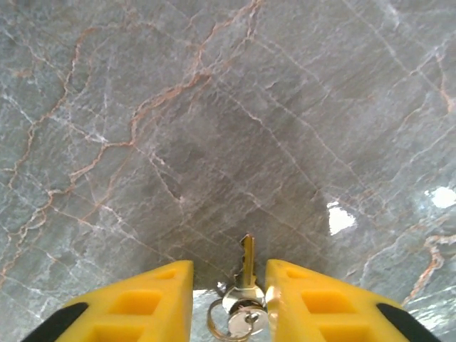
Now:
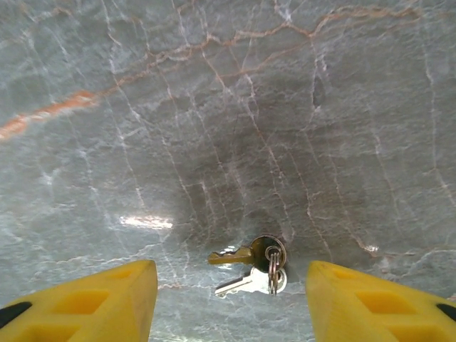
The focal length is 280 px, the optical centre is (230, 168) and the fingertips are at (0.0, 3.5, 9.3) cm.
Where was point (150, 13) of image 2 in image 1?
out of view
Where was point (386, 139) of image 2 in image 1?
[258, 190]
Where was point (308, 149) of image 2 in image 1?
[199, 236]
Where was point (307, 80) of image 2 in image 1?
[155, 181]
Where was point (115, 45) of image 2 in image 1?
out of view
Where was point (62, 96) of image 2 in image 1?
out of view
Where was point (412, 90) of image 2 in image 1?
[249, 138]
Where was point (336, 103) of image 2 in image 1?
[194, 185]
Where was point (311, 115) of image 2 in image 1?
[180, 207]
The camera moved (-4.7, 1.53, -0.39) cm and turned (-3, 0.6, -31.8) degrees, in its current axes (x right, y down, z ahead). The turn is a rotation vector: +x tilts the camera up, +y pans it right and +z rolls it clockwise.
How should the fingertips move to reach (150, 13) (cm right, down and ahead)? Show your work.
Same point in image 1: out of view, so can't triangulate
Depth: about 9.6 cm
Right of the camera = (x - centre x) * depth / focal length = (150 - 230) * 9.6 / 280 = -2.7 cm
Down from the camera = (y - centre y) * depth / focal length = (13 - 168) * 9.6 / 280 = -5.3 cm
Offset = (right, down, depth) - fingertips = (-2.7, -5.3, 9.6) - (0.0, 3.5, 9.3) = (-2.7, -8.8, 0.3) cm
Between the fingers? no
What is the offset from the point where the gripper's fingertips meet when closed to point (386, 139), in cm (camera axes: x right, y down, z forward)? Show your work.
Same point in image 1: (258, 190)
Lens distortion: small
With the camera's turn undone = (258, 190) rotated by (3, -0.6, 31.8) degrees = (243, 187)
Parallax in x = 243 - 386 = -143 px
Pixels from centre = 243 - 230 = 13 px
Depth = (focal length * move right - pixels from centre * move ahead) / parallax = (280 * (-4.7) - 13 * (-0.39)) / (-143) = (-1316 - (-5.07)) / (-143) = -1310.93 / (-143) = 9.2 cm
Right of the camera = (x - centre x) * depth / focal length = (386 - 230) * 9.2 / 280 = 5.1 cm
Down from the camera = (y - centre y) * depth / focal length = (139 - 168) * 9.2 / 280 = -1.0 cm
Offset = (right, down, depth) - fingertips = (5.1, -1.0, 9.2) - (0.0, 3.5, 9.3) = (5.1, -4.5, -0.1) cm
Between the fingers? no
